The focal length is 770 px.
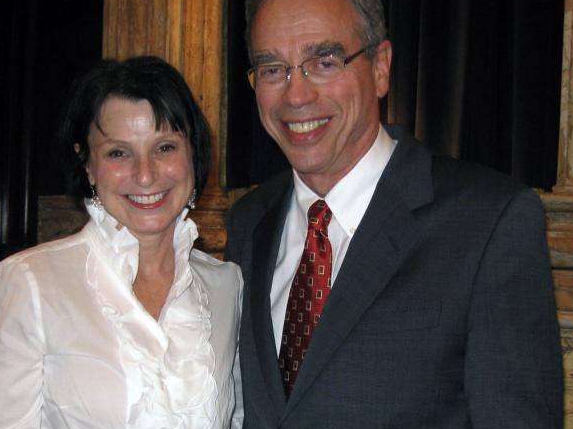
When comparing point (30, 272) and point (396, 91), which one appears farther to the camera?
point (396, 91)

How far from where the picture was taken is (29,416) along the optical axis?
1.46m

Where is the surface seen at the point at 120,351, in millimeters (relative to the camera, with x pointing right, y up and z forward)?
(-331, -273, 1527)

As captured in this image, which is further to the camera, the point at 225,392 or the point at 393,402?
the point at 225,392

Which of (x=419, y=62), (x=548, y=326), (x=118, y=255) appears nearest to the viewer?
(x=548, y=326)

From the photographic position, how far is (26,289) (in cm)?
150

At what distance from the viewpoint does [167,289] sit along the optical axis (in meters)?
1.75

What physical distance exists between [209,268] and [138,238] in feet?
0.67

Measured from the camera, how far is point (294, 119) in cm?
167

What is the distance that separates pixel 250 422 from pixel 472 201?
64cm

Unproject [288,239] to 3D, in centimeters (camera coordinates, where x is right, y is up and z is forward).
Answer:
(0, -6, 176)

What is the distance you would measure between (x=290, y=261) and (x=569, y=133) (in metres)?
1.47

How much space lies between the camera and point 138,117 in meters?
1.67

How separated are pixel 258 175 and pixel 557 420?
2.61 m

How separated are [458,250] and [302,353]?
1.21 feet

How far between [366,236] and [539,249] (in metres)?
0.32

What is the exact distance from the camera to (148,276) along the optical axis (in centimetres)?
175

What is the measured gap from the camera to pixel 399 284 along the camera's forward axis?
1.45 meters

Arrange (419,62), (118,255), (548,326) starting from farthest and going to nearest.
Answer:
(419,62) → (118,255) → (548,326)

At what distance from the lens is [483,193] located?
1.45 m

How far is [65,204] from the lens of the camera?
4614 millimetres

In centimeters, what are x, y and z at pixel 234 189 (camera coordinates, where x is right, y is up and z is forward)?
(-27, 13, 395)

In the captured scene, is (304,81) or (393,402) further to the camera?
(304,81)
